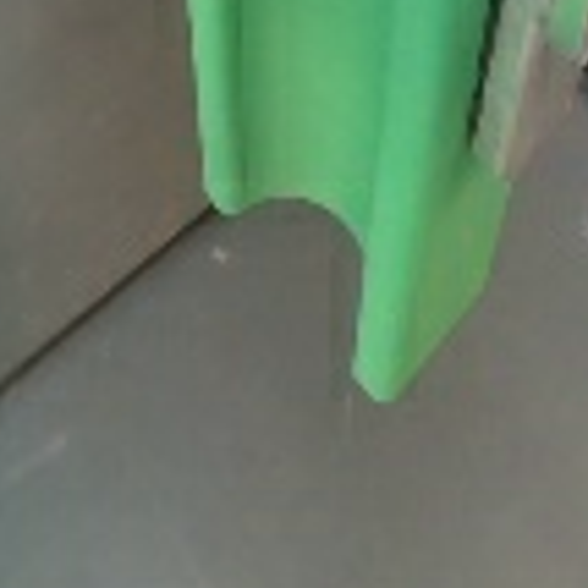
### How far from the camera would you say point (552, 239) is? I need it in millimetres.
376 millimetres from the camera.

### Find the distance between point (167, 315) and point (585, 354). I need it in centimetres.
Approximately 17.4 centimetres.

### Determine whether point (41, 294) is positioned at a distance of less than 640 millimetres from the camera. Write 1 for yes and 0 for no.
1

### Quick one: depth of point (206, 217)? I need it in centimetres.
Approximately 38.6 centimetres.

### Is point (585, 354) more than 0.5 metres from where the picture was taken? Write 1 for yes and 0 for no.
0

